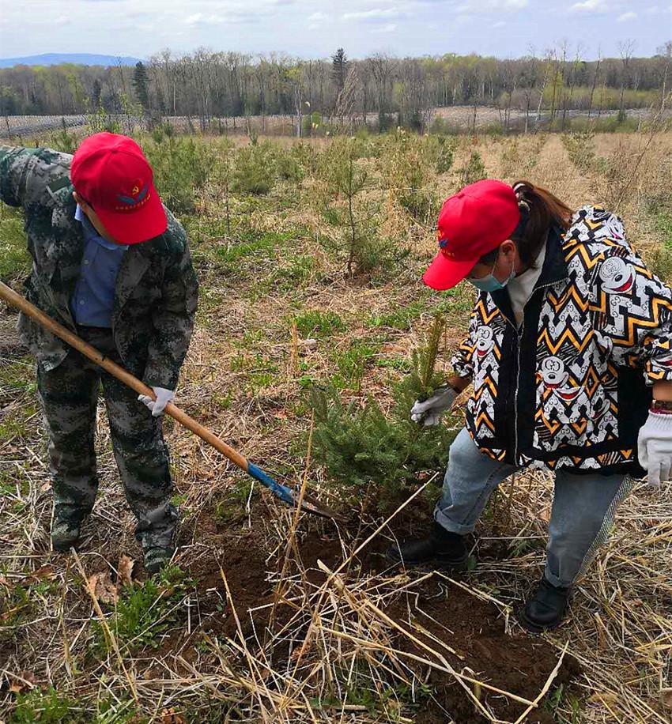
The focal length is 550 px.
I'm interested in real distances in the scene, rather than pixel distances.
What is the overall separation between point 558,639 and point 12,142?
10.4 meters

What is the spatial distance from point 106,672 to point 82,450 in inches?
35.7

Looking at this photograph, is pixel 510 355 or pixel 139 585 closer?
pixel 510 355

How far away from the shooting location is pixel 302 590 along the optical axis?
81.3 inches

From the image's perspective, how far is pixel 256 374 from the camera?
4203 mm

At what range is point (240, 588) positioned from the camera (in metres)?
2.34

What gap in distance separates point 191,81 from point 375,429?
120ft

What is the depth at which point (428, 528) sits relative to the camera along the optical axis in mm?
2557

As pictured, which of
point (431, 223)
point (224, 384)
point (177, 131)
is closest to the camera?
point (224, 384)

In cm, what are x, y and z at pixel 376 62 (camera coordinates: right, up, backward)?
(237, 1745, -3225)

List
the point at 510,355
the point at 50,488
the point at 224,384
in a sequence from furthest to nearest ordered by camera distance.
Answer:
the point at 224,384 → the point at 50,488 → the point at 510,355

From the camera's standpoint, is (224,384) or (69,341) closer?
(69,341)

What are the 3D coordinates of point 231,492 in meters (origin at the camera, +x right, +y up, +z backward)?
(-0.55, -0.69, -2.93)

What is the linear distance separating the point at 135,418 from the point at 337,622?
1156 millimetres

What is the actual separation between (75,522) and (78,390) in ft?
2.40

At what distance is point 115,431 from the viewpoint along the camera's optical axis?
236cm

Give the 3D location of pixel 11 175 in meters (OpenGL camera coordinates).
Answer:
(-1.17, 0.67, -2.01)

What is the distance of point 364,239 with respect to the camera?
6180 mm

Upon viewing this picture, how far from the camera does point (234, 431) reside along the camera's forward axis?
11.4 feet

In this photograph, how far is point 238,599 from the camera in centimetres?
229

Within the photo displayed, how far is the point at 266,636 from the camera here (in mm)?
2072

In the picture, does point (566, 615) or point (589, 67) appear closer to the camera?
point (566, 615)

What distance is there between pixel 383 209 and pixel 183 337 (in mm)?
6301
